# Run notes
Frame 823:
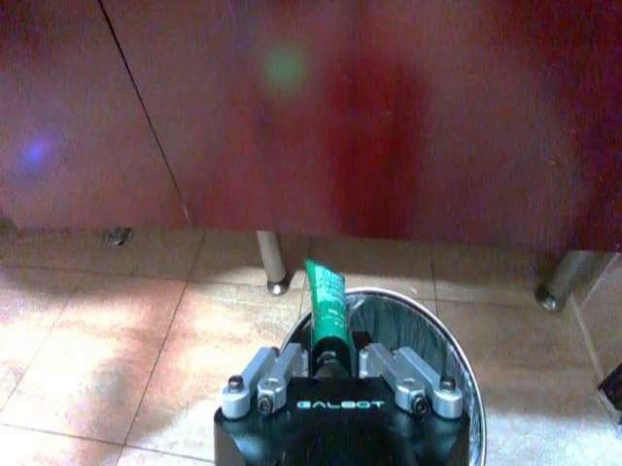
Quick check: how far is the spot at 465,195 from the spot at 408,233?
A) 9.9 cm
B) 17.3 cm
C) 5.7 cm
A)
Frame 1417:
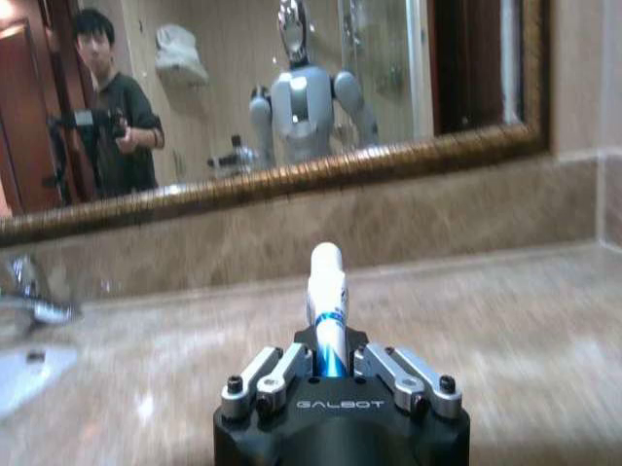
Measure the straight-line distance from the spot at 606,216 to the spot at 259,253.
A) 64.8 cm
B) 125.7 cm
A)
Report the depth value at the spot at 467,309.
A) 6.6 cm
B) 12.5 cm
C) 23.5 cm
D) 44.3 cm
D)
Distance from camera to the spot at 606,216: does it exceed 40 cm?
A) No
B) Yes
B)
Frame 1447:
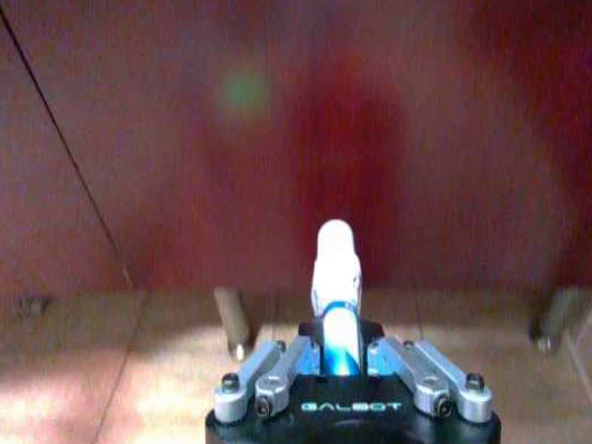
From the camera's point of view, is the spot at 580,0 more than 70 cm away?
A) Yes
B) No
B)
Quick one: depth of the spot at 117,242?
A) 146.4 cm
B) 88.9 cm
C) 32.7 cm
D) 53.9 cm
D)
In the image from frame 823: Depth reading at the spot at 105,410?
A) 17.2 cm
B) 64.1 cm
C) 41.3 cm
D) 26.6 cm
B)
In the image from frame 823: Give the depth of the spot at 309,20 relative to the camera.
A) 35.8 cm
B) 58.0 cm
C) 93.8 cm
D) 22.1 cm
A)
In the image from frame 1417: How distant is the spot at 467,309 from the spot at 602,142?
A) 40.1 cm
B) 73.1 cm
A)
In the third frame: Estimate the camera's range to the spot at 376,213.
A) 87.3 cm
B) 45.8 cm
B)
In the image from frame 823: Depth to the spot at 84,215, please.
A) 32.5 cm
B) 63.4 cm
B)
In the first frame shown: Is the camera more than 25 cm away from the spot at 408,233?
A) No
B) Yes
B)
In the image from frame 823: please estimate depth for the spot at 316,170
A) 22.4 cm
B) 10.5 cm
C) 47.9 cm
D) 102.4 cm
C)
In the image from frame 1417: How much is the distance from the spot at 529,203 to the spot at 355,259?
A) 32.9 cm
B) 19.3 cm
A)
